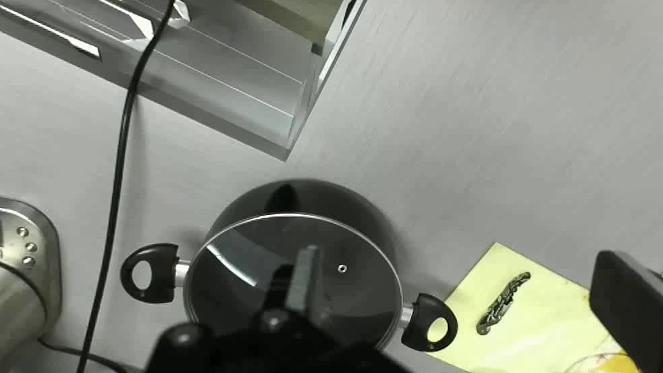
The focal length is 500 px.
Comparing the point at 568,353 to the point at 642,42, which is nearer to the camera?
the point at 642,42

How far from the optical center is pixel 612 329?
14.2 cm

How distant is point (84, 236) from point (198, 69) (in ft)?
0.893

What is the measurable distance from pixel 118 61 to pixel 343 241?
320mm

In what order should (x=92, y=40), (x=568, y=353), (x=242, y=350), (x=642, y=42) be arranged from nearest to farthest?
(x=242, y=350) < (x=642, y=42) < (x=92, y=40) < (x=568, y=353)

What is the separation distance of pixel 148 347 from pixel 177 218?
242mm

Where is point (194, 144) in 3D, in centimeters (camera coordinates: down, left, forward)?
(-4.8, 15.9, 59.6)

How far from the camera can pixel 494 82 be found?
0.548 m

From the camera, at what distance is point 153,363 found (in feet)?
0.323

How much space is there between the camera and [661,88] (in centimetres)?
54.2

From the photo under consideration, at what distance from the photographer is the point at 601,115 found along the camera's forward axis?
1.834 feet

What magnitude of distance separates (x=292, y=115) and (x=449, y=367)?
0.463 m

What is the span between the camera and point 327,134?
0.586 metres

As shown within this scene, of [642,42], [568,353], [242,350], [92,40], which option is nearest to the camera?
[242,350]

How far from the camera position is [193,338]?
10.4cm

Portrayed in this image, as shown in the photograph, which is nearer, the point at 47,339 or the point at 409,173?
the point at 409,173

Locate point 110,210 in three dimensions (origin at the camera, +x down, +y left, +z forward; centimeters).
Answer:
(2.9, 25.5, 59.2)

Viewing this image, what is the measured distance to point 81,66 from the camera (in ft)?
1.840

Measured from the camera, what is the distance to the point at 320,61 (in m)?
0.563

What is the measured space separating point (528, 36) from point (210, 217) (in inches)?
17.00

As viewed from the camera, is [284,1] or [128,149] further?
[128,149]

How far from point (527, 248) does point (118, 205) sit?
1.692 ft

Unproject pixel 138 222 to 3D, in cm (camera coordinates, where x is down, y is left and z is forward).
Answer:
(4.7, 24.6, 64.8)
